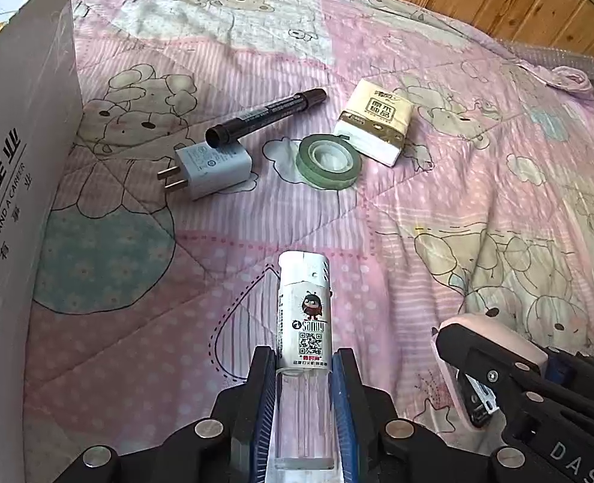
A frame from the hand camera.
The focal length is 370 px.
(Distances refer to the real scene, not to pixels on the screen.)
what is distance between the spot at pixel x=89, y=141 and the spot at pixel x=84, y=423
No need to be exact. Say it as you would aloud.

seven inches

For this image, is the spot at pixel x=84, y=423 less than 3 inches away from the camera?

nope

What's the distance from my viewpoint to the spot at pixel x=340, y=129? No need to be exact. Say it as you would aloud.

eleven inches

Next, the distance between the spot at pixel x=591, y=394 and the spot at pixel x=340, y=129. No need to be exact. Say it as you would aloud.

ten inches

